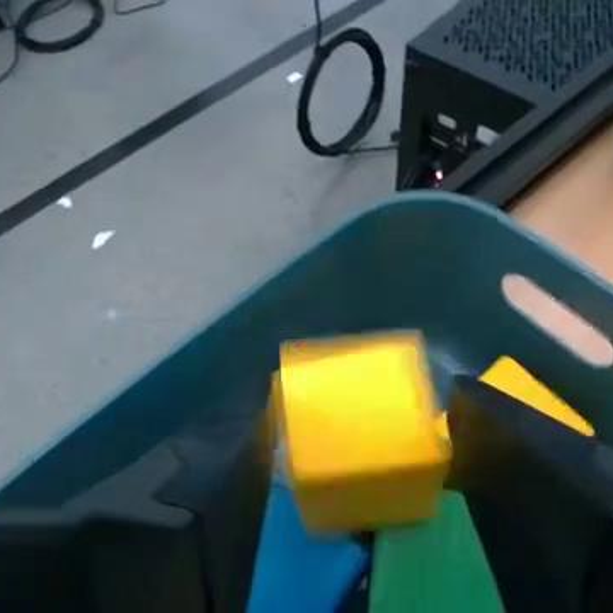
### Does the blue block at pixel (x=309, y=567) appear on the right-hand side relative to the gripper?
no

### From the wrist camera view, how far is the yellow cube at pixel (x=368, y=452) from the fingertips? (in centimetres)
1.5 cm

